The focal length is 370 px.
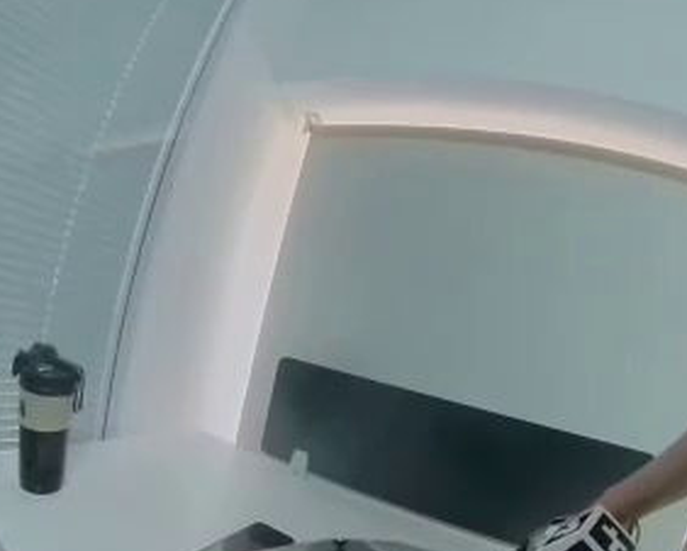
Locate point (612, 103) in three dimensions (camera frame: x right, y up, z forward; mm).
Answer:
(648, 456, 791)

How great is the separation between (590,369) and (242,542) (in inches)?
32.78

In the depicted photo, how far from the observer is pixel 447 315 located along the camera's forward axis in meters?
0.91

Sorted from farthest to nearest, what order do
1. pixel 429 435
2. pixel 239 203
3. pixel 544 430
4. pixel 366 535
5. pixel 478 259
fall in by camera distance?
pixel 239 203
pixel 478 259
pixel 429 435
pixel 544 430
pixel 366 535

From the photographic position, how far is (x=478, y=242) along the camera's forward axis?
0.94m

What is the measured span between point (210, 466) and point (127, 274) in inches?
17.95

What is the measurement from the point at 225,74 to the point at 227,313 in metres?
0.64

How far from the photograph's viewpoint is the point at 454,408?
662 millimetres

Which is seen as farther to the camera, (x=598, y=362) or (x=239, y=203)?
(x=239, y=203)

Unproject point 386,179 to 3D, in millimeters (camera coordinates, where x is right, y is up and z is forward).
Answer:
(121, 279, 1077)

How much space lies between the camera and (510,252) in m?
0.91

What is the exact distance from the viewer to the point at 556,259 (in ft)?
2.83

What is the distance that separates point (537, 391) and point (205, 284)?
34.40 inches

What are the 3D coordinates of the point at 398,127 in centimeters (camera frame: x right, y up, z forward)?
(16.2, 44.8, 111.5)

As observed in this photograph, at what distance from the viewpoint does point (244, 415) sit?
1022mm

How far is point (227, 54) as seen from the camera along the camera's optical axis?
924 mm

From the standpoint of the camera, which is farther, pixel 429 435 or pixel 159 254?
pixel 159 254

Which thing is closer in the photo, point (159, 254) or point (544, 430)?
point (544, 430)

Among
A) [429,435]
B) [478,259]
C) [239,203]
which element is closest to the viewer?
[429,435]

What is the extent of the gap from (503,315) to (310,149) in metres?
0.78

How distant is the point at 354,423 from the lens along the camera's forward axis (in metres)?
0.73

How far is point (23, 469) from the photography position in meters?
0.38

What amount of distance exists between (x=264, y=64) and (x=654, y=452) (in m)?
1.46
